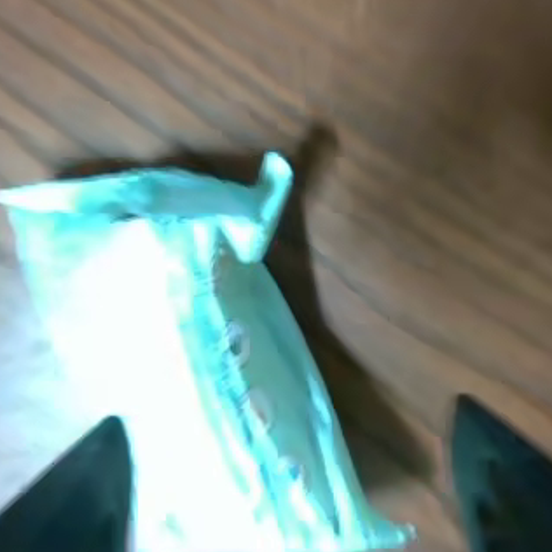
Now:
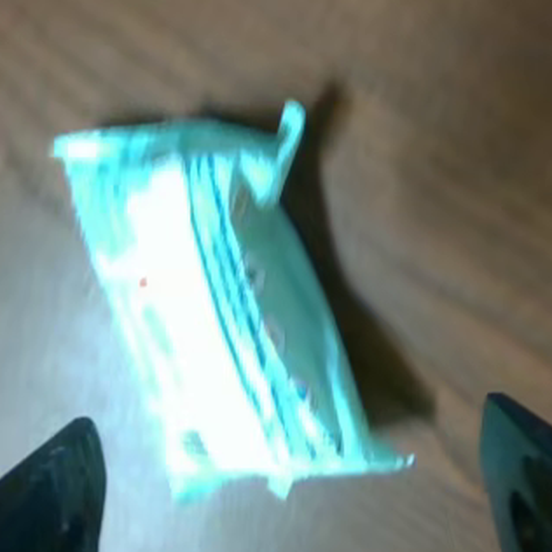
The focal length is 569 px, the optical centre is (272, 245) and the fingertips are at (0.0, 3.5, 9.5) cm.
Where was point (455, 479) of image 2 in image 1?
[452, 537]
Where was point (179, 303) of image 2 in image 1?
[154, 375]
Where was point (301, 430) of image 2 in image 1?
[294, 510]
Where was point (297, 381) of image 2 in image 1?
[289, 459]
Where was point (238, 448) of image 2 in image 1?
[223, 529]
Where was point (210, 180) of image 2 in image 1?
[186, 245]
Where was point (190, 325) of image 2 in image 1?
[169, 393]
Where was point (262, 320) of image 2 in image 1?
[248, 395]
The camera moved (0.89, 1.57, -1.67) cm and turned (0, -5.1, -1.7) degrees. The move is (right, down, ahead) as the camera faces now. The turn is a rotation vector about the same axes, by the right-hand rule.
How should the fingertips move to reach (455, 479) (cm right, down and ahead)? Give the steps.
Match in image 1: (452, 537)
Lens distortion: small
With the camera's turn undone = (452, 537) rotated by (0, 5.1, 1.7) degrees = (500, 553)
Parallax in y = 553 − 479 = 74 px
Pixels from centre = 553 − 245 = 308 px
Depth = (focal length × move down − pixels from centre × move ahead) / parallax = (569 × 1.57 − 308 × (-1.67)) / 74 = (893.33 − (-514.36)) / 74 = 1407.69 / 74 = 19.0 cm
Right of the camera = (x − centre x) × depth / focal length = (455 − 272) × 19.0 / 569 = 6.1 cm
Down from the camera = (y − centre y) × depth / focal length = (479 − 245) × 19.0 / 569 = 7.8 cm
From the fingertips = (right, down, depth) − fingertips = (6.1, 7.8, 19.0) − (0.0, 3.5, 9.5) = (6.1, 4.3, 9.5) cm
Would the fingertips close on that exact spot? no
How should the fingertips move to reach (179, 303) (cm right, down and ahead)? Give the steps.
Match in image 1: (154, 375)
Lens distortion: small
With the camera's turn undone = (154, 375) rotated by (0, 5.1, 1.7) degrees = (202, 370)
Parallax in y = 370 − 303 = 67 px
Pixels from centre = 370 − 245 = 125 px
Depth = (focal length × move down − pixels from centre × move ahead) / parallax = (569 × 1.57 − 125 × (-1.67)) / 67 = (893.33 − (-208.75)) / 67 = 1102.08 / 67 = 16.4 cm
Right of the camera = (x − centre x) × depth / focal length = (179 − 272) × 16.4 / 569 = -2.7 cm
Down from the camera = (y − centre y) × depth / focal length = (303 − 245) × 16.4 / 569 = 1.7 cm
From the fingertips = (right, down, depth) − fingertips = (-2.7, 1.7, 16.4) − (0.0, 3.5, 9.5) = (-2.7, -1.8, 6.9) cm
Would the fingertips close on that exact spot? no
